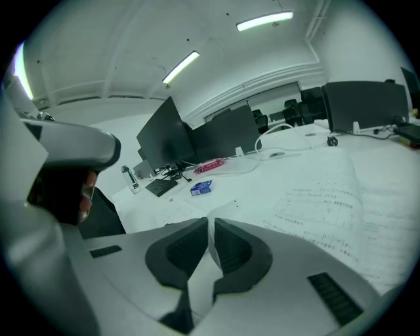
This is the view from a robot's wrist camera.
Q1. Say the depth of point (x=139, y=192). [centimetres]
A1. The depth is 68.2 centimetres.

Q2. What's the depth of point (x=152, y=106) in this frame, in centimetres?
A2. Depth: 300.2 centimetres.

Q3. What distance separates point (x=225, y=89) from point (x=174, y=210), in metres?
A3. They're about 3.557 metres apart.

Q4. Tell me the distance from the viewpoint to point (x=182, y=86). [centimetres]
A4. It's about 304.0 centimetres away.

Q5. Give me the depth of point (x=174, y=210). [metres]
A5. Close to 0.289 metres.

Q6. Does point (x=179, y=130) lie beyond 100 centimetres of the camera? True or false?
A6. False

